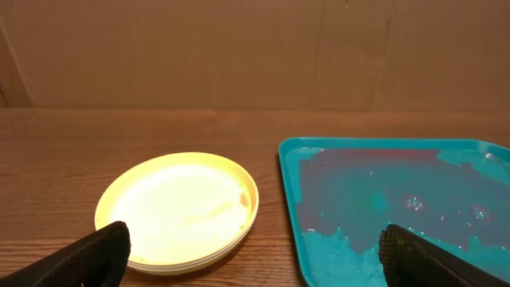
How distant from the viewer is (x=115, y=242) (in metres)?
0.086

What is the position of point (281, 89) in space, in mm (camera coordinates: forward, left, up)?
(601, -58, 128)

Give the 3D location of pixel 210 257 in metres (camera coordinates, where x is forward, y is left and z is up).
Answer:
(0.245, 0.044, -0.108)

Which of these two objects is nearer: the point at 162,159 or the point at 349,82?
the point at 162,159

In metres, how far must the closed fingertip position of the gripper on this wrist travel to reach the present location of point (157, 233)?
0.231

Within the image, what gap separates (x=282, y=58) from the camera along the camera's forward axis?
22.33 inches

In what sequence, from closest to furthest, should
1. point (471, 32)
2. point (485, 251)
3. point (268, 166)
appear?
point (485, 251) < point (268, 166) < point (471, 32)

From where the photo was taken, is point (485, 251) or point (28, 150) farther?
point (28, 150)

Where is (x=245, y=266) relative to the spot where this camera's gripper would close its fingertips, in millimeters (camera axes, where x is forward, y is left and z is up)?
(169, 10, -92)

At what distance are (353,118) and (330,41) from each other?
17.6 cm

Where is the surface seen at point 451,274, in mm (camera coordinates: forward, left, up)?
(63, -48, -32)

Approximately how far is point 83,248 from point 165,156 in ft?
1.032

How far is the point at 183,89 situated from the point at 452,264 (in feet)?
1.939

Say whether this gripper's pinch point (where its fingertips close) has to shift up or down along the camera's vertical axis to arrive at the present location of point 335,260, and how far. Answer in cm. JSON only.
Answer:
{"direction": "down", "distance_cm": 8.9}

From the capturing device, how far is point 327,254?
0.277 metres

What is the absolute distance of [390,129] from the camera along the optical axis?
0.544 meters

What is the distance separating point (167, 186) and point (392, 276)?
314mm

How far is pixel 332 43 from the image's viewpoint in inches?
21.90

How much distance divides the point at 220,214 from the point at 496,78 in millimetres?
719

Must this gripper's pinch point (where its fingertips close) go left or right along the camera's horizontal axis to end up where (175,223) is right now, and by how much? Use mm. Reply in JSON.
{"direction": "left", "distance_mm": 93}

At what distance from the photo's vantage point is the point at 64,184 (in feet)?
1.199

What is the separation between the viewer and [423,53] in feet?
1.882

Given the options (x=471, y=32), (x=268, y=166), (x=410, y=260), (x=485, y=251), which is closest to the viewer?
(x=410, y=260)

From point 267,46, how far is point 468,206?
447 mm

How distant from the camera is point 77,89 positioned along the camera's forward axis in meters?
0.584

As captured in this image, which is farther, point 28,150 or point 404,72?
point 404,72

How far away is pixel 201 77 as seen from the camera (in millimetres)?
581
